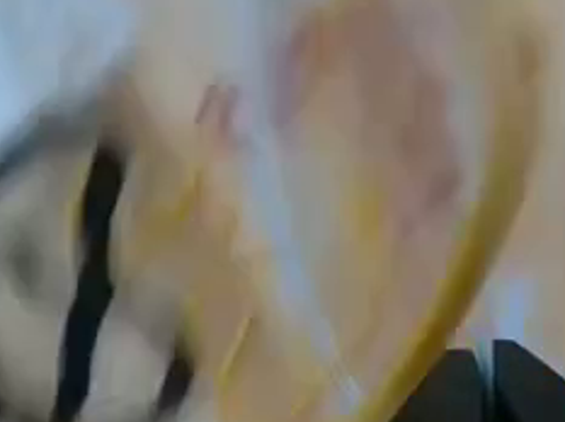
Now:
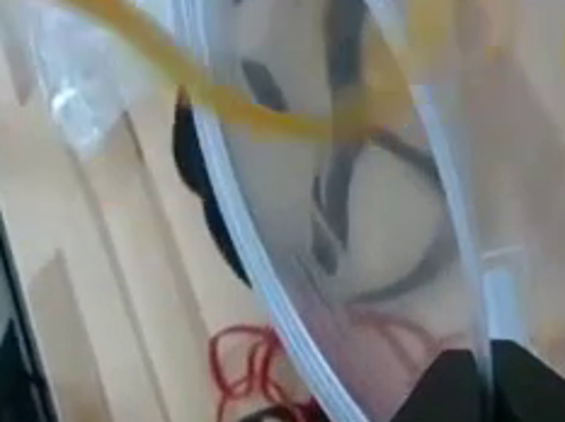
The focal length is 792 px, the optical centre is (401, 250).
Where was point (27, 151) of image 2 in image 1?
out of view
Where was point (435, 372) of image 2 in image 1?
on the gripper
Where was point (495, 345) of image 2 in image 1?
on the gripper
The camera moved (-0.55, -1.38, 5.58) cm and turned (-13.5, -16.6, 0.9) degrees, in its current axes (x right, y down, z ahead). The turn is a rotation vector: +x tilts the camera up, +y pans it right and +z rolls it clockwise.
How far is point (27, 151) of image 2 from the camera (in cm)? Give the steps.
Same point in image 1: out of view, so can't triangulate
Depth ≈ 44.1 cm
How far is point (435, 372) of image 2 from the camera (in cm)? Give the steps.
Same point in image 1: it moves with the camera, so can't triangulate
Depth ≈ 9.2 cm
